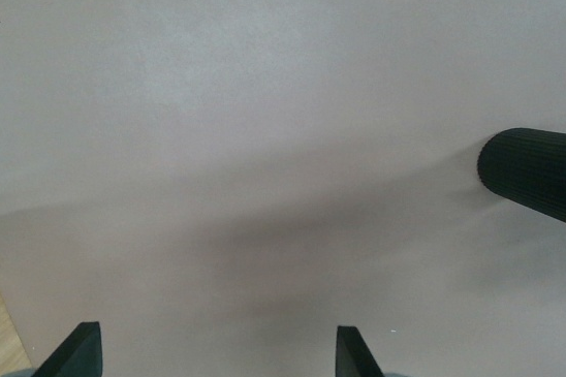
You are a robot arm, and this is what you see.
**is the gripper right of the black vase
Answer in JSON.**
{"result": false}

**How far is the black vase in front of your fingers, counting only the direction they point? In centimetres, please. Answer in JSON.**
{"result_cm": 28.2}

**I want to point straight at the black vase. In my camera view, up or down? Answer in JSON.**
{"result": "up"}

